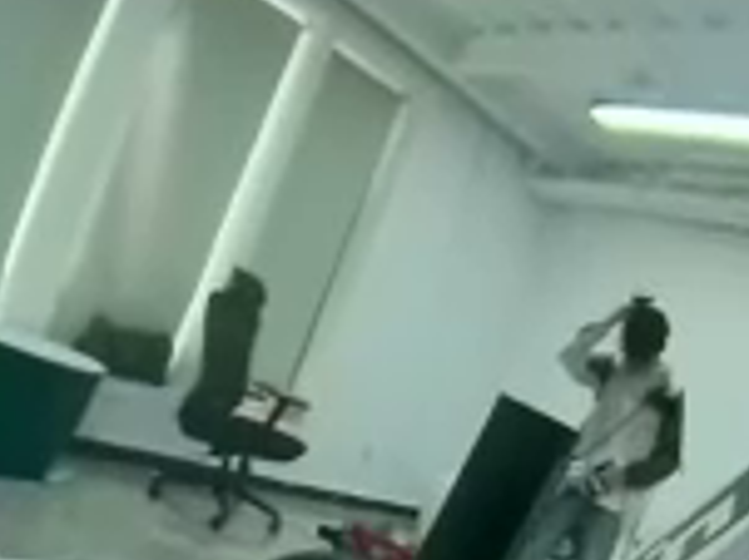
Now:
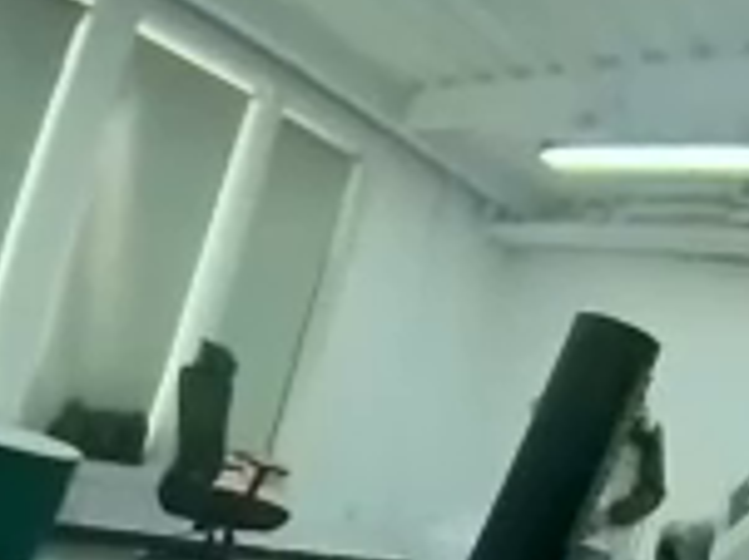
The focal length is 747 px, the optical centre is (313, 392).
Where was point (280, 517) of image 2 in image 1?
[296, 450]
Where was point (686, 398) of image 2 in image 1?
[712, 373]
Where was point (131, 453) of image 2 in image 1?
[154, 373]
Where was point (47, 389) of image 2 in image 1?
[75, 303]
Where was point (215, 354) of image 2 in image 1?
[246, 282]
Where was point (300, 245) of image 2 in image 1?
[339, 180]
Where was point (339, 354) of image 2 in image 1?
[369, 295]
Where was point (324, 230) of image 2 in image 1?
[365, 168]
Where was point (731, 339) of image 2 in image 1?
out of view
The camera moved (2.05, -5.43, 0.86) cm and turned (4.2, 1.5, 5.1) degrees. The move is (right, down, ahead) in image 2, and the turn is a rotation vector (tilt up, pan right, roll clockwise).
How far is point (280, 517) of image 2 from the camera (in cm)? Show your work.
Same point in image 1: (296, 450)
Lens distortion: small
Without the rotation = (296, 450) rotated by (-4.2, -1.5, -5.1) degrees = (284, 508)
Parallax in y = 508 - 517 = -9 px, too small to triangulate
Depth ≈ 402.5 cm
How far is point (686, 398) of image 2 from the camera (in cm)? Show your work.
Same point in image 1: (712, 373)
Lens distortion: too large to triangulate
Depth ≈ 465.2 cm
